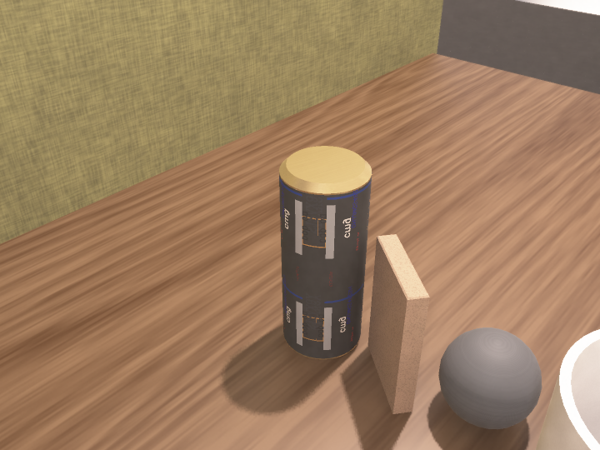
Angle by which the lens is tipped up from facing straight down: 56 degrees
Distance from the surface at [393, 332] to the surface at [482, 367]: 5.1 centimetres
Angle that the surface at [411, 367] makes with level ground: 90 degrees
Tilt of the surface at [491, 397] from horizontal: 64 degrees
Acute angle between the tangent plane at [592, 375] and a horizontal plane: 89 degrees
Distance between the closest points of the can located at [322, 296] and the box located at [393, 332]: 0.6 centimetres
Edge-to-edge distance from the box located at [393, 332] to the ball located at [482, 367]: 1.4 centimetres
